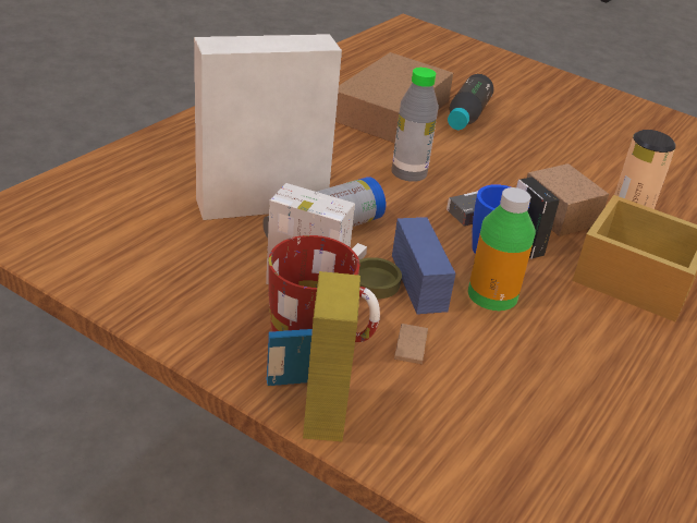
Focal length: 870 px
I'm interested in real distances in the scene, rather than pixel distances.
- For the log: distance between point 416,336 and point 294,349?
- 151 millimetres.
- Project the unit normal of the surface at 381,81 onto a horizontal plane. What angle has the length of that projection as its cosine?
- 90°.
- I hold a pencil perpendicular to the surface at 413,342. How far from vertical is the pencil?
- 0°.
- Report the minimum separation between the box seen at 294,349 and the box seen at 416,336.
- 91 millimetres.
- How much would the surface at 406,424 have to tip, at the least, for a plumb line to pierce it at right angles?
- 0°.
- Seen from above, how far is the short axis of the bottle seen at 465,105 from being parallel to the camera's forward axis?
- 69°.
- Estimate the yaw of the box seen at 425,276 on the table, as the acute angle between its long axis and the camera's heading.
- 16°.
